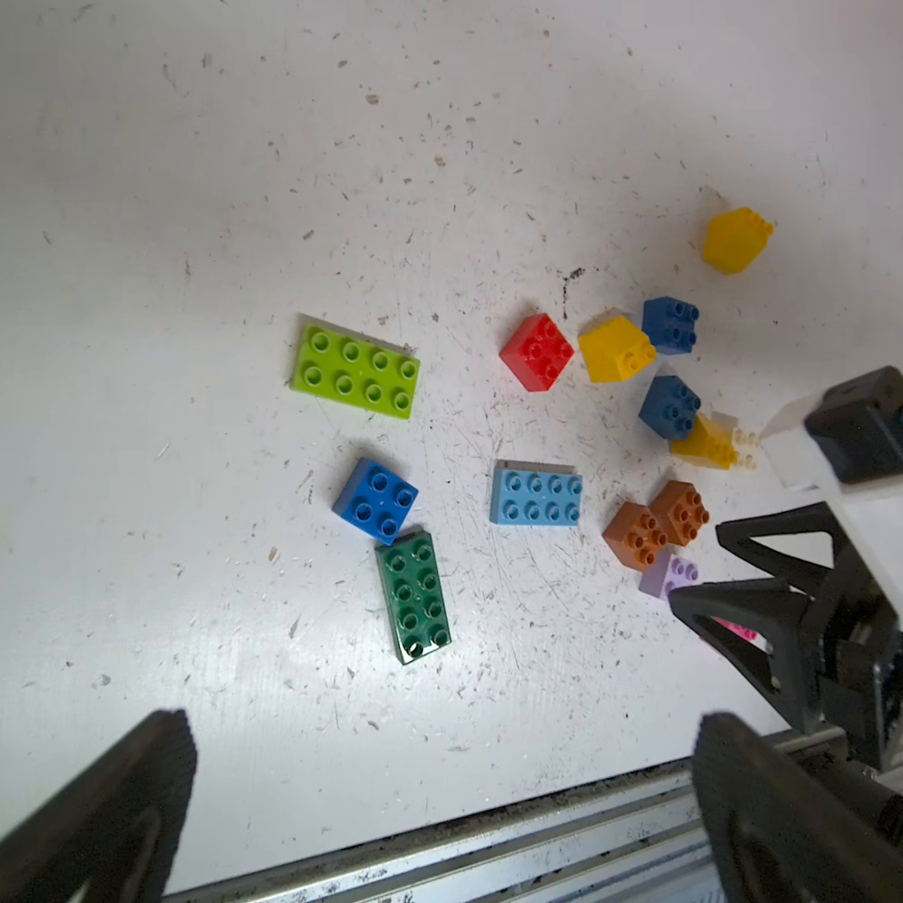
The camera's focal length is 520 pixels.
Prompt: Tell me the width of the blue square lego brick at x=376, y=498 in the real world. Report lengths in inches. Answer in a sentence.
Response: The true width of the blue square lego brick at x=376, y=498 is 1.4 in.

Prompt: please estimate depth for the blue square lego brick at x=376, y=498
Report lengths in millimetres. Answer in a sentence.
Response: The z-distance from the camera to the blue square lego brick at x=376, y=498 is 268 mm.

